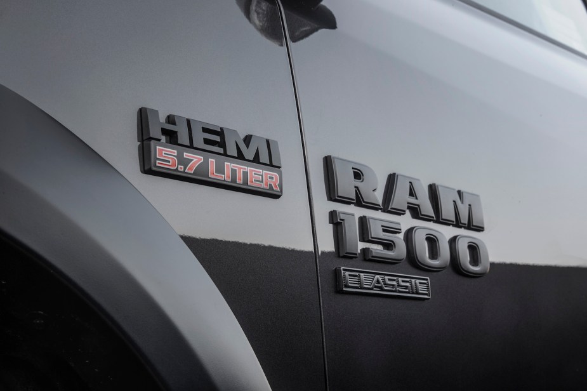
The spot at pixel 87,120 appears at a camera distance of 101.4 cm.
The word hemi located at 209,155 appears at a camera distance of 107.1 cm.
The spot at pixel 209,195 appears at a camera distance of 106.9 cm.
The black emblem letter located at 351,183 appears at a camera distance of 118.2 cm.
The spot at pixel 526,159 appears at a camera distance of 144.2 cm.
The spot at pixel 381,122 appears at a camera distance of 126.1 cm.
